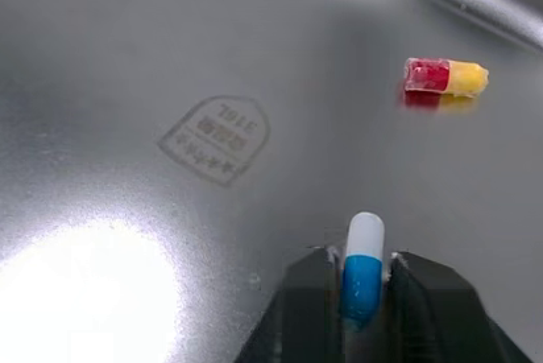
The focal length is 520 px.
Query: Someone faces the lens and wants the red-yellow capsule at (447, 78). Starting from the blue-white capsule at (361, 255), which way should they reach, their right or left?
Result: left
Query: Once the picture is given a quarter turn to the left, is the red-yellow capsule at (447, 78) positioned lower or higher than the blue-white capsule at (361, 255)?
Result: higher
